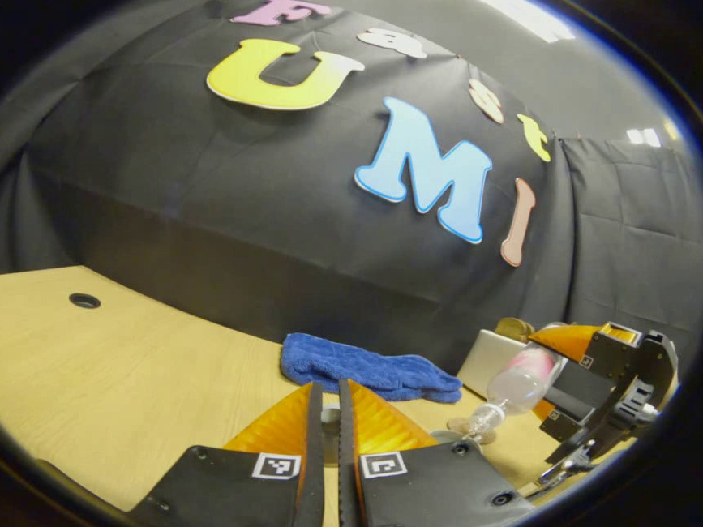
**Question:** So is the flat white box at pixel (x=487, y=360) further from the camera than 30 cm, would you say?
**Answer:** yes

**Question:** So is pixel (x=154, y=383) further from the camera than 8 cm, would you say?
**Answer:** yes

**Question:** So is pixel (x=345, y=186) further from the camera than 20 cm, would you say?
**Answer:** yes

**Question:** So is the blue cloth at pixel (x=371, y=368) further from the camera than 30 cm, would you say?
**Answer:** yes

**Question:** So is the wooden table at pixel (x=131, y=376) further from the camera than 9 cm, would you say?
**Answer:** yes

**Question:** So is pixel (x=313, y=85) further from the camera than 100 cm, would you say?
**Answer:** no

